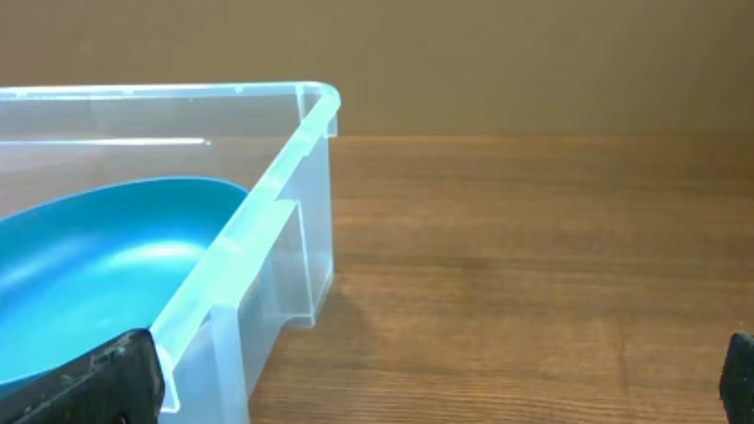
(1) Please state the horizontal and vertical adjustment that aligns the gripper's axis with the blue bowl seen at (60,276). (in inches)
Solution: Move the gripper 10.2 in to the left and 6.4 in down.
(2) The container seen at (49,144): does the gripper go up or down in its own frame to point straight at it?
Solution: It's down.
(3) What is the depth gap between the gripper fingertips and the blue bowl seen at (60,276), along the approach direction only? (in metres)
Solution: Approx. 0.234 m.
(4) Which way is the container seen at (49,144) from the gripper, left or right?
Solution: The container seen at (49,144)? left.
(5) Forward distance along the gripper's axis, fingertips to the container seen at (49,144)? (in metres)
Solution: That'd be 0.308 m.
